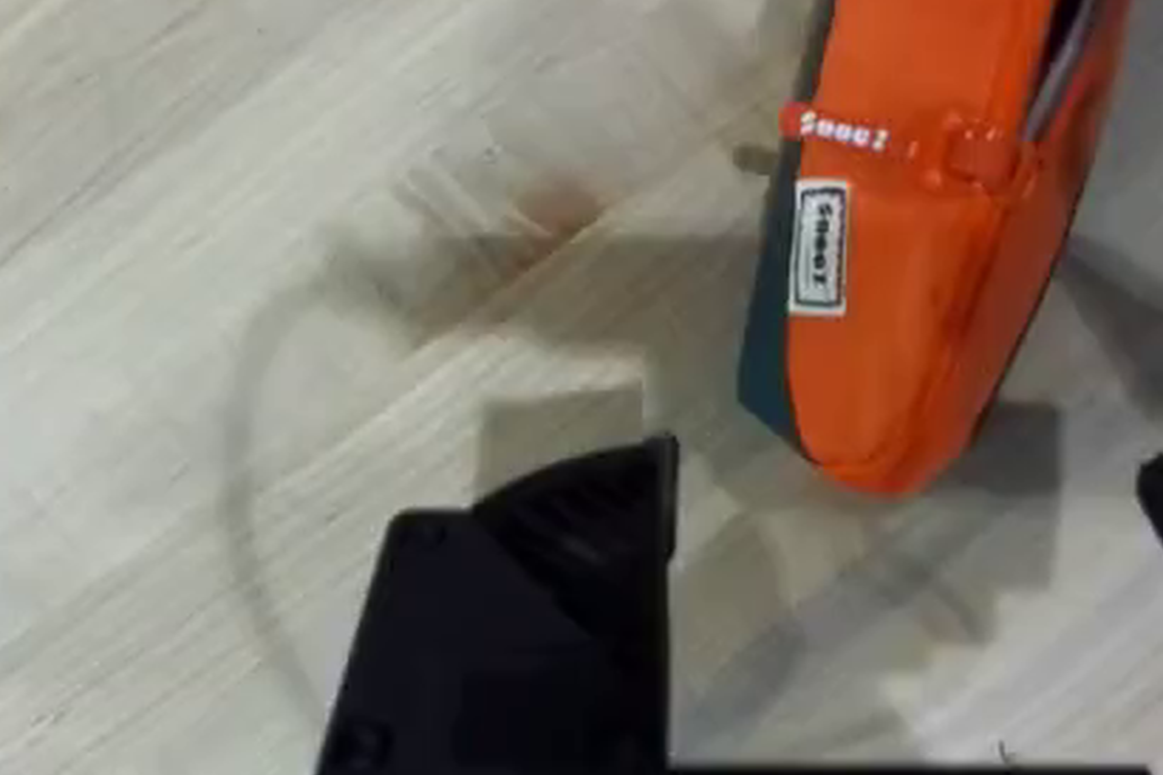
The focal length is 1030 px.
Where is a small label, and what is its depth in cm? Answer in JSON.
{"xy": [822, 193], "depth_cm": 28.4}
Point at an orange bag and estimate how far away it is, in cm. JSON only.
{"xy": [943, 123], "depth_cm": 25.2}
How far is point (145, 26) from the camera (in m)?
0.314
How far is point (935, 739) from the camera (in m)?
0.338
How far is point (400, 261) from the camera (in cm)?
32.1
